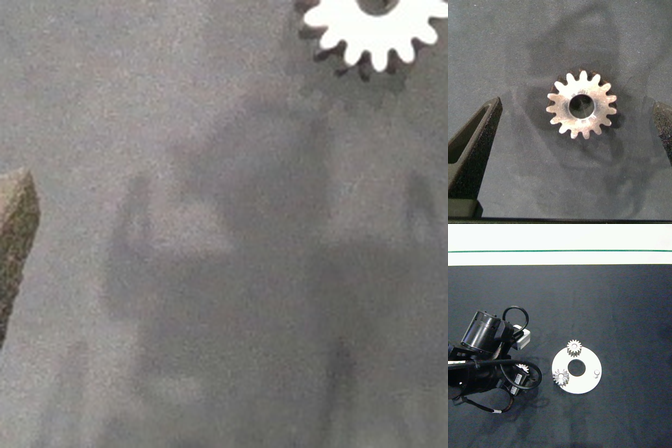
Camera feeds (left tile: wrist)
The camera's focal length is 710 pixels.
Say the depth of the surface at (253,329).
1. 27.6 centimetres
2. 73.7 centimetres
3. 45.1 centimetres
1.

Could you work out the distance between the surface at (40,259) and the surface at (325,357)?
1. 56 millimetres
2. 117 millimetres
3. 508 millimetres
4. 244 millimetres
2.

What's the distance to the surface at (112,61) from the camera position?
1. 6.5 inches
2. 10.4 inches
2.

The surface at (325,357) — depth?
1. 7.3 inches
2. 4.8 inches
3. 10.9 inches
3.

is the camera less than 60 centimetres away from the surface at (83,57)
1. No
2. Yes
2.

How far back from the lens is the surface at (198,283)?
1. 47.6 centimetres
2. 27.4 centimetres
2.

